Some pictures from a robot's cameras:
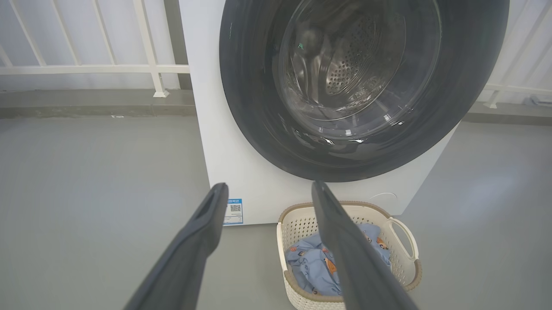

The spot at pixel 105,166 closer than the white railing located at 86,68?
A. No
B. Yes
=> B
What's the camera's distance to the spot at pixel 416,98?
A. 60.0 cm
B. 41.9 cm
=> B
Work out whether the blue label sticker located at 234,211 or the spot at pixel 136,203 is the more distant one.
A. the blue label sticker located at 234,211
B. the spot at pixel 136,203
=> B
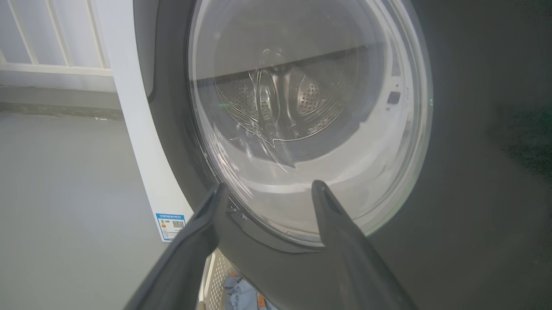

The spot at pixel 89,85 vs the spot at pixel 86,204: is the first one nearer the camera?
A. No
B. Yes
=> A
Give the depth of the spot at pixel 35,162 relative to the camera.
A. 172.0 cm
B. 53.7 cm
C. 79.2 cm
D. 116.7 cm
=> C
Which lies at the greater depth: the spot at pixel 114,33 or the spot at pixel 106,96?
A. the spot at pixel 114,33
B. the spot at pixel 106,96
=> B
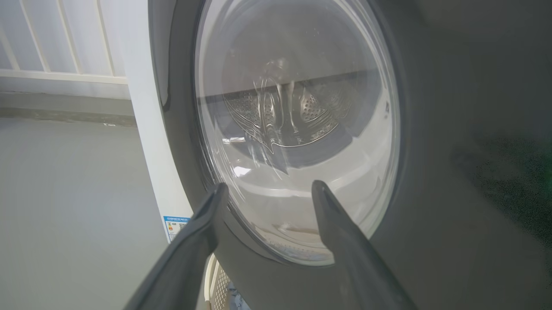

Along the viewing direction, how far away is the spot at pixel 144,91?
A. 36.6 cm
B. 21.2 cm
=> A
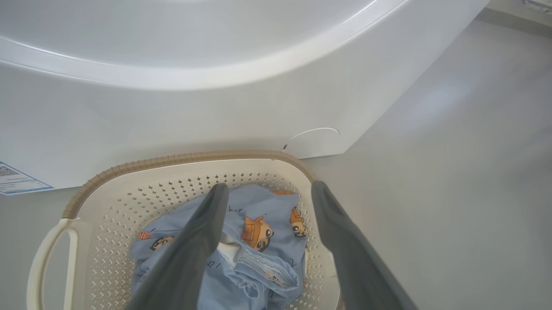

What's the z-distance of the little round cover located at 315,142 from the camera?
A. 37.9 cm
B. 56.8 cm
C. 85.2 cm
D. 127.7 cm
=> A
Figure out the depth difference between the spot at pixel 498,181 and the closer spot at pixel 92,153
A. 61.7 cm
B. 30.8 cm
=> B
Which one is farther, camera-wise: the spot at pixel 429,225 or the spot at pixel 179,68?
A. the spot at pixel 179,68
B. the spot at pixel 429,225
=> B
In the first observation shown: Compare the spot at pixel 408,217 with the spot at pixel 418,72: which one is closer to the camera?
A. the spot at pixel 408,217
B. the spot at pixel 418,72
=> B
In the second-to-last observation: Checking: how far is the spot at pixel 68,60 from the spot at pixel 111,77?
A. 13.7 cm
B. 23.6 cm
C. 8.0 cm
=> B
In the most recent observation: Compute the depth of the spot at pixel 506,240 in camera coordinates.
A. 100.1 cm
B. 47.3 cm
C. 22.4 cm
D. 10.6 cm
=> B
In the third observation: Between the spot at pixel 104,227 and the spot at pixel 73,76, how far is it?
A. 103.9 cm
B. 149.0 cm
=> A
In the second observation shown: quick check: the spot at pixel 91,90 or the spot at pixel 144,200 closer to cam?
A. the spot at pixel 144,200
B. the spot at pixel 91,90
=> A
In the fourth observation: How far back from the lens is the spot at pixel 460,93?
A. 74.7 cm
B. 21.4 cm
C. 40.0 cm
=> A
